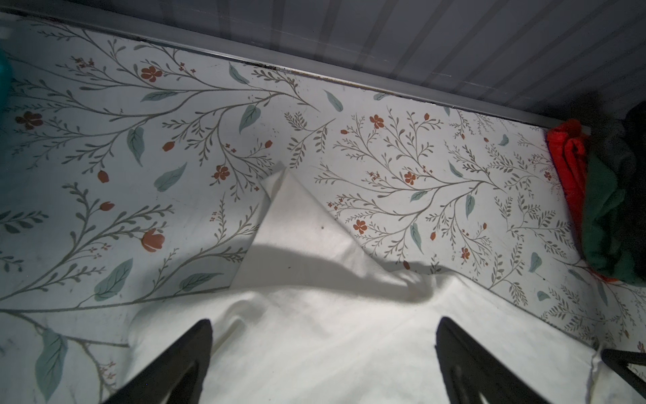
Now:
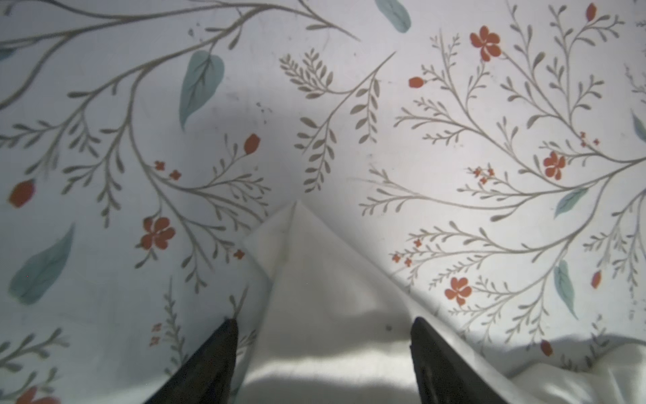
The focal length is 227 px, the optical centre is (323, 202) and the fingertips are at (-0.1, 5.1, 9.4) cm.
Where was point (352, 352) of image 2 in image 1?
[305, 237]
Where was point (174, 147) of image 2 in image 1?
[235, 139]
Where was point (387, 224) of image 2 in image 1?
[327, 189]
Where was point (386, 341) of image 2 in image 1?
[322, 236]
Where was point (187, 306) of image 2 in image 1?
[229, 207]
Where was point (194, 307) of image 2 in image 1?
[233, 208]
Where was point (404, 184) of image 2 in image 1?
[336, 173]
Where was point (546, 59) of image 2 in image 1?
[405, 132]
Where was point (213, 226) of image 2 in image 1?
[247, 174]
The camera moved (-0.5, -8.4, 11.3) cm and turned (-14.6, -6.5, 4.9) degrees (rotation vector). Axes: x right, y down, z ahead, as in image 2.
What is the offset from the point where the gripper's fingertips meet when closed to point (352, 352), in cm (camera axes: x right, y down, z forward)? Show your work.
In image 1: (305, 237)
Lens distortion: small
With the camera's turn undone = (305, 237) rotated by (14.6, 6.5, -4.9) degrees = (331, 179)
Shift in y = 179 − 352 = -173 px
Pixels from centre = 179 − 202 = -23 px
Depth = (focal length × move down − pixels from centre × move ahead) / shift = (227 × (-8.4) − (-23) × 11.3) / (-173) = (-1906.8 − (-259.9)) / (-173) = -1646.9 / (-173) = 9.5 cm
Right of the camera ≈ 1.2 cm
Down from the camera ≈ 5.9 cm
From the fingertips = (right, down, depth) − fingertips = (1.2, 5.9, 9.5) − (-0.1, 5.1, 9.4) = (1.3, 0.8, 0.1) cm
Between the fingers? yes
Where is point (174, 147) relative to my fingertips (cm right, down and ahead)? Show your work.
In image 1: (235, 139)
Lens distortion: small
With the camera's turn undone = (235, 139) rotated by (14.6, 6.5, -4.9) degrees = (248, 82)
Shift in x = 248 − 174 = 74 px
Pixels from centre = 248 − 323 = -75 px
Depth = (focal length × move right − pixels from centre × move ahead) / shift = (227 × (-0.5) − (-75) × 11.3) / 74 = (-113.5 − (-847.5)) / 74 = 734 / 74 = 9.9 cm
Right of the camera ≈ -6.5 cm
Down from the camera ≈ -2.2 cm
From the fingertips = (right, down, depth) − fingertips = (-6.5, -2.2, 9.9) − (-0.1, 5.1, 9.4) = (-6.4, -7.3, 0.5) cm
Between the fingers? no
